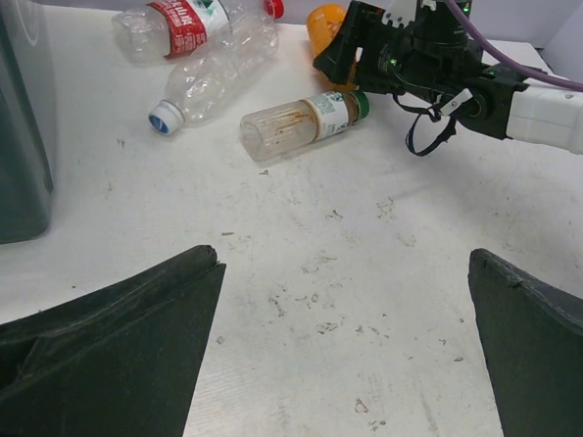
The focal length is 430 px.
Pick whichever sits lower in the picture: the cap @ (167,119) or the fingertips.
the fingertips

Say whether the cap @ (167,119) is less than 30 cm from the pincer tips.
no

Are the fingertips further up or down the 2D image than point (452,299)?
up

